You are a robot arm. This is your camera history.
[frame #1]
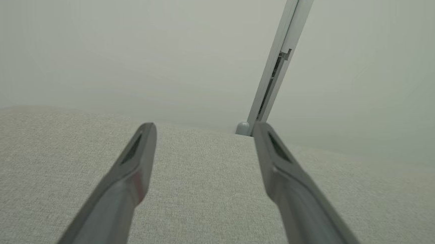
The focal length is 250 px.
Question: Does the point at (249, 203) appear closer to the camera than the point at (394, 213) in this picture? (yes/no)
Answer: yes

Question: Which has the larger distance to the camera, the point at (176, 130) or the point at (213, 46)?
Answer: the point at (213, 46)

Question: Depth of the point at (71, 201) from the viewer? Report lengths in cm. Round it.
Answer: 25 centimeters

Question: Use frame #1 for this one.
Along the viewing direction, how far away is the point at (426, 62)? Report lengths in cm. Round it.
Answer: 69 centimeters

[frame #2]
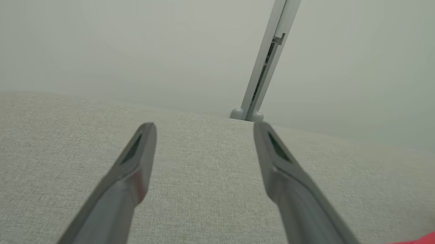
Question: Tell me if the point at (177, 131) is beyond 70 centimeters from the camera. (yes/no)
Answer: no

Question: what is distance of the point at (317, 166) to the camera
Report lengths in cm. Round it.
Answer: 36 centimeters

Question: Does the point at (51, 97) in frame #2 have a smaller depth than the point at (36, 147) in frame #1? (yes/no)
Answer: no

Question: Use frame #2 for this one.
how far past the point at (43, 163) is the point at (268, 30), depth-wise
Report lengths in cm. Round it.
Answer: 38 centimeters

